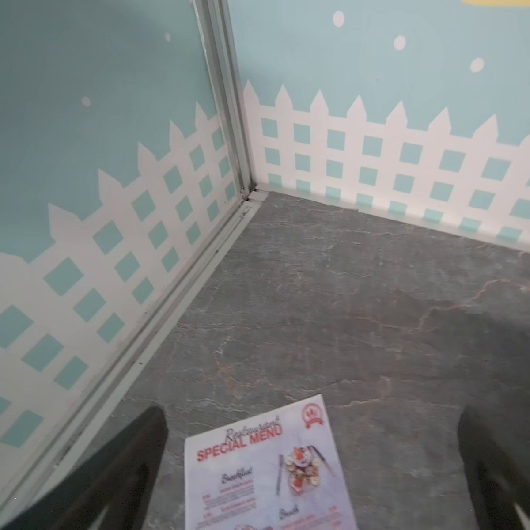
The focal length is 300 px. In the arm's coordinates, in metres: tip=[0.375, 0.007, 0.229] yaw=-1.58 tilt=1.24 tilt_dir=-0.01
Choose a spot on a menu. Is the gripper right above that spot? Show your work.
Menu: pixel (272, 468)
Where the gripper would land: (308, 510)
Gap right in the image: about -0.032 m
Gap up in the image: about 0.029 m
Image right, in the arm's axes = (cos(yaw), sin(yaw)) = (cos(-1.58), sin(-1.58)) = (-0.009, -1.000)
Image up, in the arm's axes = (-sin(yaw), cos(yaw)) = (1.000, -0.009)
Move = gap right * image right + gap up * image up = -0.032 * (-0.009, -1.000) + 0.029 * (1.000, -0.009) = (0.029, 0.032) m
Target = tip + move = (0.375, 0.007) + (0.029, 0.032) = (0.404, 0.039) m
Distance to move = sqrt(0.029^2 + 0.032^2) = 0.043 m
Lined up (within 0.02 m)? 0.043 >= 0.02, so no
